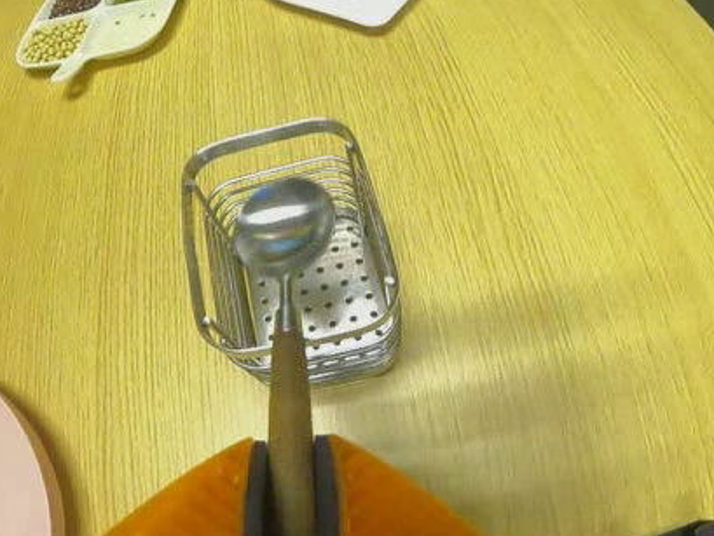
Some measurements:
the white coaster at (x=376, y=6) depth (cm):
39
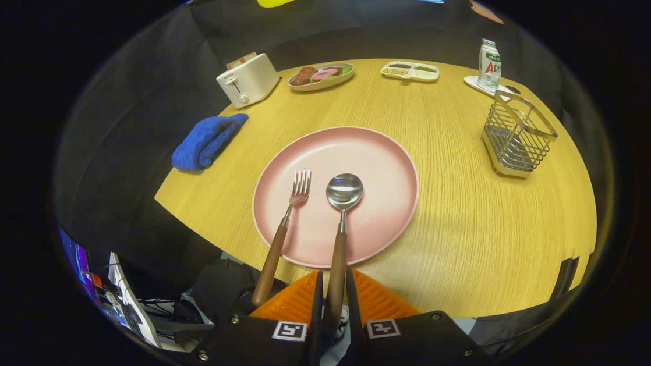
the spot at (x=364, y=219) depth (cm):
20
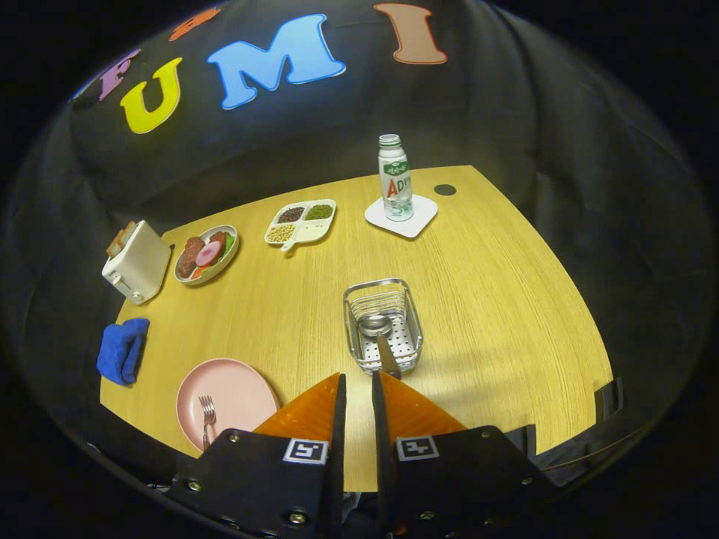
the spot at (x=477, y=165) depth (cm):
67
